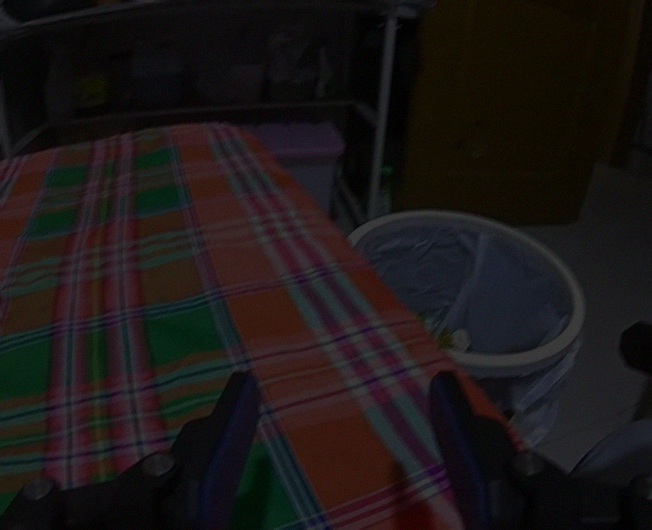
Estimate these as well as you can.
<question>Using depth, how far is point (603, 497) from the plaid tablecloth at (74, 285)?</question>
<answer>0.314 metres</answer>
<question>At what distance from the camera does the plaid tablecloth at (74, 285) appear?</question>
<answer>0.267 metres</answer>
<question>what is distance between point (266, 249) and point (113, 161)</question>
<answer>0.284 metres</answer>
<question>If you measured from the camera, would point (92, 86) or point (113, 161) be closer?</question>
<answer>point (113, 161)</answer>
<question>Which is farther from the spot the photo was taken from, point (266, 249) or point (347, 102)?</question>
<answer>point (347, 102)</answer>
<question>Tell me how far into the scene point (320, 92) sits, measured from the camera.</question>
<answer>1.241 metres</answer>
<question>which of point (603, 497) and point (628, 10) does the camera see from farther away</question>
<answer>point (628, 10)</answer>
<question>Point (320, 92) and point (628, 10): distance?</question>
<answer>1.201 metres</answer>
